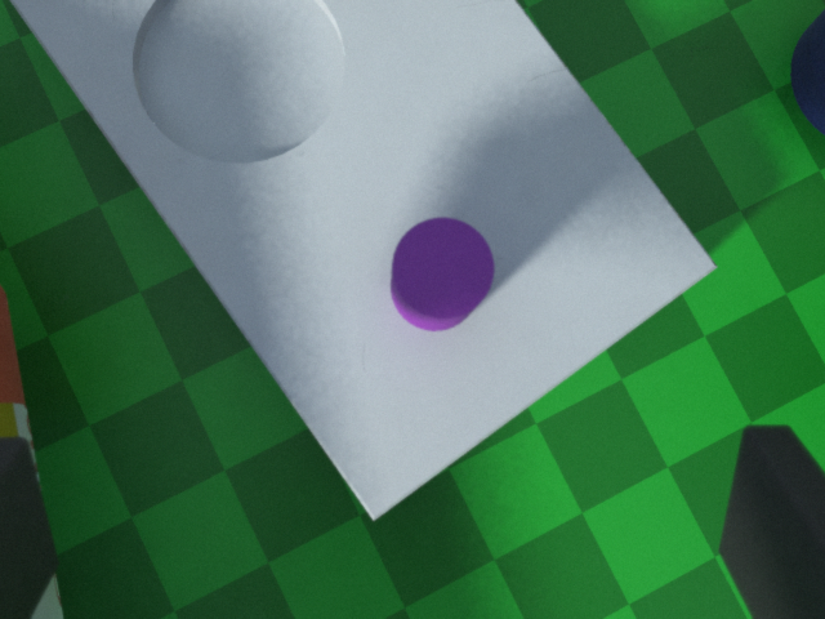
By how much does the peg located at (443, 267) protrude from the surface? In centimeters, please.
1.9
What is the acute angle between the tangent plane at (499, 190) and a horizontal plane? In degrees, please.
0
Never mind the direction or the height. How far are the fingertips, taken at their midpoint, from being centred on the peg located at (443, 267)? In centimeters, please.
3.1
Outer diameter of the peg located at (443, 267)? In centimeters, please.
1.5
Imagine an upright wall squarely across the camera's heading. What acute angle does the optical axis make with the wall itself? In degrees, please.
7
